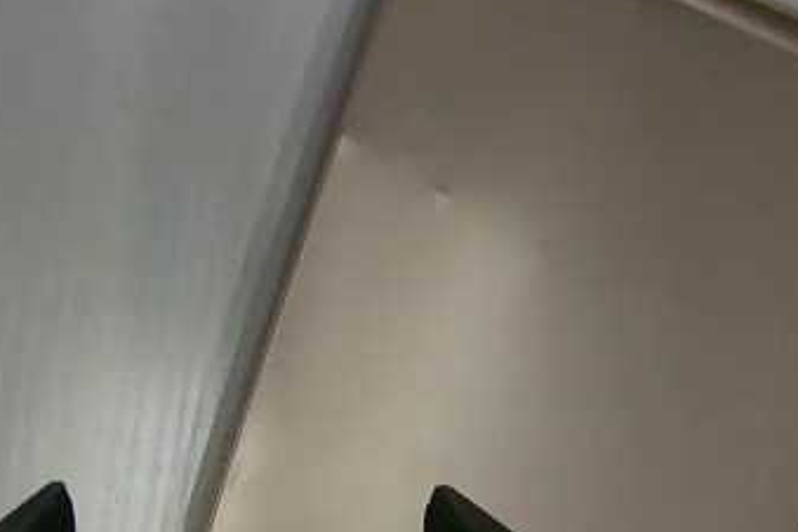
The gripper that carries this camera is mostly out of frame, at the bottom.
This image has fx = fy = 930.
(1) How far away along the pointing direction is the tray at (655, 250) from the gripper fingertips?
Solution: 9.8 centimetres
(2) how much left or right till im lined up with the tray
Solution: right by 10.4 centimetres
